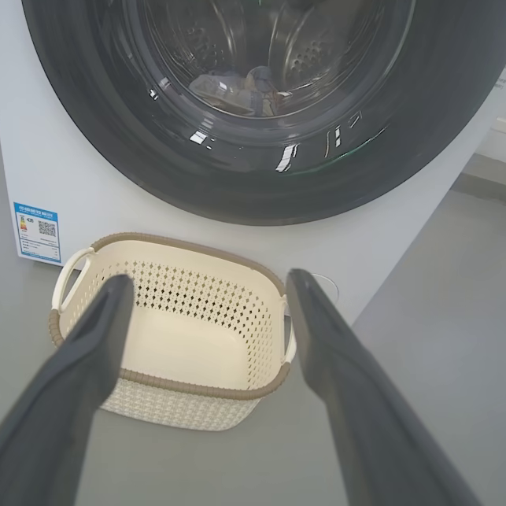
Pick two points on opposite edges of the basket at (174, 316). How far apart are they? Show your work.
Actual size ≈ 22.8 cm
Edges: (152, 421), (191, 244)
Size in the image = √((191 − 152)² + (421 − 244)²) = 181 px
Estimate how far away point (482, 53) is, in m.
0.345
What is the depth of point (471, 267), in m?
0.927
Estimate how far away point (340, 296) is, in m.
0.588
